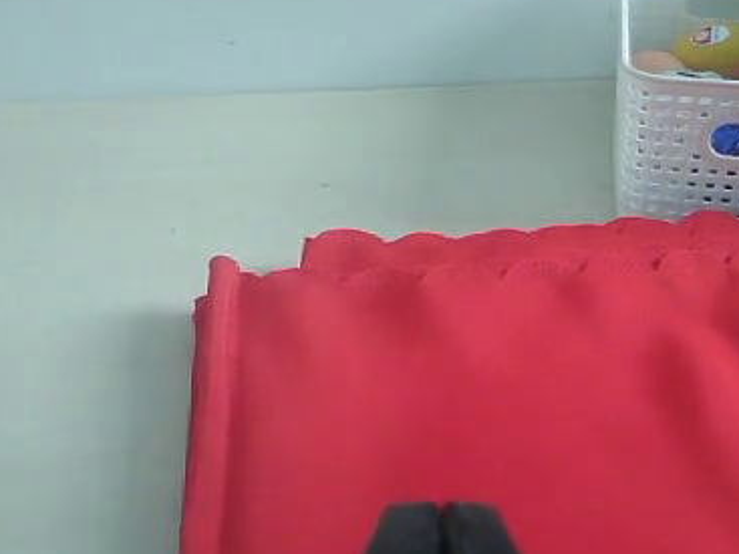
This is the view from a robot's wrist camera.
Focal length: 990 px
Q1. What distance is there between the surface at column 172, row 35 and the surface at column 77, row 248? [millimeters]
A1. 192

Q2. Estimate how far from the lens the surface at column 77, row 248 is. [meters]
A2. 0.508

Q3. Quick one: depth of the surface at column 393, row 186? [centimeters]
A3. 55.7

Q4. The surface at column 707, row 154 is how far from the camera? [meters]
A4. 0.471

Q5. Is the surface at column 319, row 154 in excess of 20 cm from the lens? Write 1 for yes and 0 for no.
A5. 1

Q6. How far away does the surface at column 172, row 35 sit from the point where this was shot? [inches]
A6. 25.2

